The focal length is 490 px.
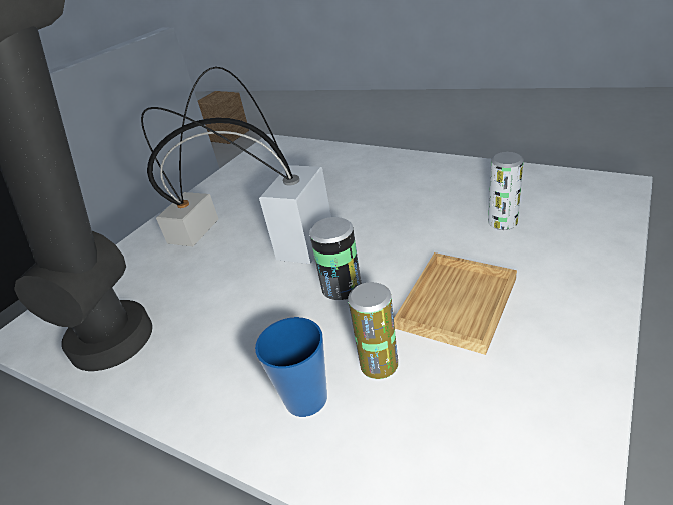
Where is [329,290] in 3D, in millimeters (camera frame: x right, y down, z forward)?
(-10, 59, 782)

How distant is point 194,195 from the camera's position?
1.012 m

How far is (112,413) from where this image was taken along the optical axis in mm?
684

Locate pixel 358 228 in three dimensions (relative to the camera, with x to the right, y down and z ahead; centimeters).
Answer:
(4.2, -4.6, 94.8)

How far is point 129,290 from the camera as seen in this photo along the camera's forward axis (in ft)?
2.953

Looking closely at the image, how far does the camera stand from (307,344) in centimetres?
63.4

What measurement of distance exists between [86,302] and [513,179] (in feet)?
2.205

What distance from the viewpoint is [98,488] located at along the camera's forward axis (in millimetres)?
1411

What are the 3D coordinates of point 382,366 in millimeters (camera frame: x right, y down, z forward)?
(60, 148, 638)

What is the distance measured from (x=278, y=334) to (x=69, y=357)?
345 millimetres

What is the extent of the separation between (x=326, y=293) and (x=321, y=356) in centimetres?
21.5

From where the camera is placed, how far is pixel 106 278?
2.347 feet

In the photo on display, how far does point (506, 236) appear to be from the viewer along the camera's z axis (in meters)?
0.861

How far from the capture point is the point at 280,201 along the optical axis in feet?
2.672

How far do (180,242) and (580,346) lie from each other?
733mm

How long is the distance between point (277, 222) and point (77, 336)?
348mm

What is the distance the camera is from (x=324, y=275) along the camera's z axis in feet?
2.511

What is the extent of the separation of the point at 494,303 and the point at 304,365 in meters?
0.328
